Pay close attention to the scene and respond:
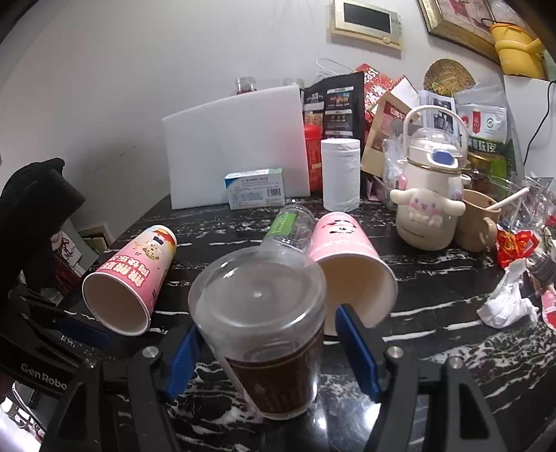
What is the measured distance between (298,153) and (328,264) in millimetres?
351

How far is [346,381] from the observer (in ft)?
0.48

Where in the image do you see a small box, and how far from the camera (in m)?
[255,188], 0.464 m

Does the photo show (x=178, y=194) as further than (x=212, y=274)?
Yes

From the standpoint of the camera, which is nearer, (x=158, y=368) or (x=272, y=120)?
(x=158, y=368)

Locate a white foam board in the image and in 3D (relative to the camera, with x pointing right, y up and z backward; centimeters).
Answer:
(233, 146), at (-9.8, 17.9, -48.0)

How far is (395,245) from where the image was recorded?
30.4cm

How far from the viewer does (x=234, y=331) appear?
0.07 metres

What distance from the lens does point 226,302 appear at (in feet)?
0.27

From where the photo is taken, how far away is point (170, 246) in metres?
0.30

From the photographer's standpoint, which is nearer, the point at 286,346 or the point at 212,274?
the point at 286,346

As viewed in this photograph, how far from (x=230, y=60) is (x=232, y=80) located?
7.2 cm

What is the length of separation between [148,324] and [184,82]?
2.380 feet

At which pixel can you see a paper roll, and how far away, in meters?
[340, 174], 0.387 meters

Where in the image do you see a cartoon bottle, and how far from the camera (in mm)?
(428, 198), 227 mm

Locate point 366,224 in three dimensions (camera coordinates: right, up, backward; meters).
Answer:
(0.151, 0.005, -0.368)

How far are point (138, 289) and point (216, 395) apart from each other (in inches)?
4.94

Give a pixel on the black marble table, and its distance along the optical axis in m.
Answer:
(439, 323), 0.172 m

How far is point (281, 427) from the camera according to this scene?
116 mm

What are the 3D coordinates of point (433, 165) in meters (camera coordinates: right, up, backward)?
(0.181, 0.074, -0.212)

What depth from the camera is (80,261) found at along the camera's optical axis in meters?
0.70

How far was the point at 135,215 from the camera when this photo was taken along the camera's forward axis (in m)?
0.82

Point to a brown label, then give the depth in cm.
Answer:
(279,381), 8.3 cm
